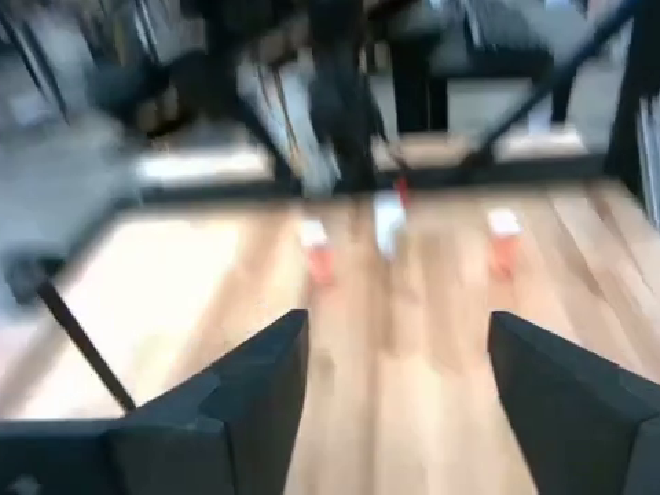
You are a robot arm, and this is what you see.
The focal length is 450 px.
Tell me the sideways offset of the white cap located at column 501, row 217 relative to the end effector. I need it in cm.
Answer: Close to 13.5 cm to the right.
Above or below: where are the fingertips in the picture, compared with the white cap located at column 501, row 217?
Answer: The fingertips appear below the white cap located at column 501, row 217 in the picture.
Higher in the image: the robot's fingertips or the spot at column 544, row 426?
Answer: The robot's fingertips are higher in the image.
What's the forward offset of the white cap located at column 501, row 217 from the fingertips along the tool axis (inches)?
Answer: Approx. 13.8 in.
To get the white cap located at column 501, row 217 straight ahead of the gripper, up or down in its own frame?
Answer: Shift down.
